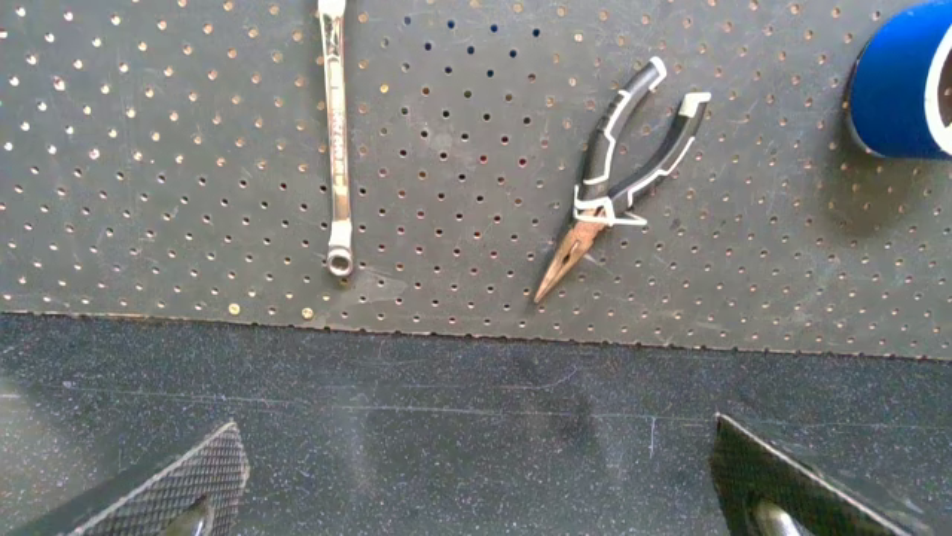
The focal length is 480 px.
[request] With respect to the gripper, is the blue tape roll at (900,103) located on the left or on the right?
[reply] Right.
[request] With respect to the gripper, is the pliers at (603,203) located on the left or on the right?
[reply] Right.
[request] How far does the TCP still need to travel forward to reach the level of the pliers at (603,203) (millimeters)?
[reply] 233 millimeters.
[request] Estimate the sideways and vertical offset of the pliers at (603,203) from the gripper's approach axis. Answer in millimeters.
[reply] 74 millimeters right / 27 millimeters down.
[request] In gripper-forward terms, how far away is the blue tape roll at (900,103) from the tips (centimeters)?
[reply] 24.4 centimeters.
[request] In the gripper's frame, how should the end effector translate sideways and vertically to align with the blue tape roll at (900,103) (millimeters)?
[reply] 243 millimeters right / 35 millimeters up.
